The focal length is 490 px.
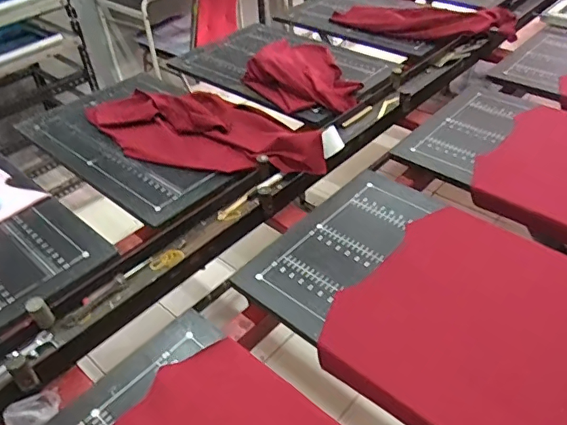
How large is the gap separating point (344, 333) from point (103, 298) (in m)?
0.418

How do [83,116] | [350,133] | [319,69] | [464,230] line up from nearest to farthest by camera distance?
[464,230] → [350,133] → [83,116] → [319,69]

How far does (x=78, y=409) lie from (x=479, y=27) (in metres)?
1.530

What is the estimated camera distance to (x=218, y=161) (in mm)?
1109

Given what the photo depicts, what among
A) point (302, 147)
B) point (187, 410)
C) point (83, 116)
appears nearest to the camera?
point (187, 410)

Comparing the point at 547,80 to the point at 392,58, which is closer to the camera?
the point at 547,80

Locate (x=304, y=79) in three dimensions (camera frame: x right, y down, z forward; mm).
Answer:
(57, -367, 1361)

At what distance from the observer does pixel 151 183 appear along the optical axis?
1.065m

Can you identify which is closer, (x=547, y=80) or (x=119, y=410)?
(x=119, y=410)

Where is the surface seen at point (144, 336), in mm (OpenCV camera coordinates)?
(-543, 484, 1920)

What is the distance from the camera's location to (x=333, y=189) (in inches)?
99.46

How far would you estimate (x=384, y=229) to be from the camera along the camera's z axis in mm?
933

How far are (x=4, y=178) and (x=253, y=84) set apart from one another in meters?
0.683

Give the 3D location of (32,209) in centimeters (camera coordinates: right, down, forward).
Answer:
(-51.8, -0.6, 101.7)

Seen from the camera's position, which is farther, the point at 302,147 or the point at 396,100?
the point at 396,100

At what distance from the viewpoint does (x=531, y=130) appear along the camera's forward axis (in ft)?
3.901

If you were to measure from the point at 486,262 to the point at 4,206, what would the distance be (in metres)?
0.955

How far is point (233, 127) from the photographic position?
47.26 inches

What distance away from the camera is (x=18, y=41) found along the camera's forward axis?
199.0 cm

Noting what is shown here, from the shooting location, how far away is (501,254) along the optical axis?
889 mm

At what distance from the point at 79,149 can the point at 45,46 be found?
895 mm

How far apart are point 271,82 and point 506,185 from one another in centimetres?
71.0

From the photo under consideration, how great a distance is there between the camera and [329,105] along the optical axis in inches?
50.33
